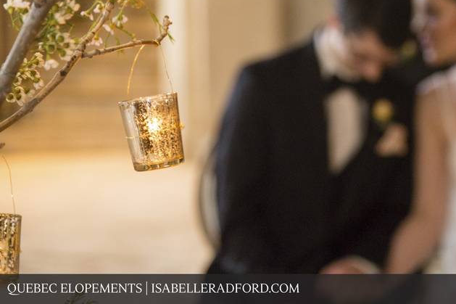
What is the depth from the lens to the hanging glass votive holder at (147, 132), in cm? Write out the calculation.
Edges: (147, 96), (159, 169)
True size across the line of sight ≈ 8.2 cm
Size in pixels = √((159 - 147)² + (169 - 96)²) = 74 px
Focal length ≈ 1750 px
Depth = focal length × true size / size in pixels = 1750 × 8.2 / 74 = 193.9 cm
